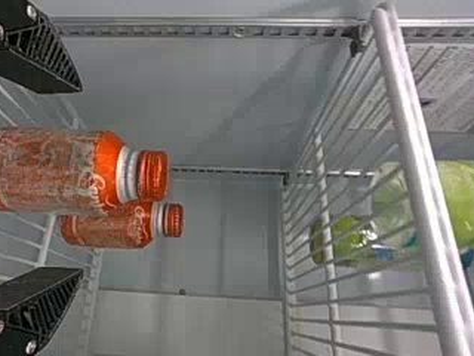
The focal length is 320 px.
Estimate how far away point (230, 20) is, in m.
0.254
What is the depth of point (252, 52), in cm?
28.3
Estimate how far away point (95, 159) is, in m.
0.218
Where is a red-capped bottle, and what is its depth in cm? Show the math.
Position in the image: (51, 171)
Edge pixels: (70, 212), (73, 130)
Span in the image = √((73 − 70)² + (212 − 130)²) = 82 px
Real span ≈ 5.8 cm
Depth = focal length × real span / span in the image = 320 × 5.8 / 82 = 22.6 cm
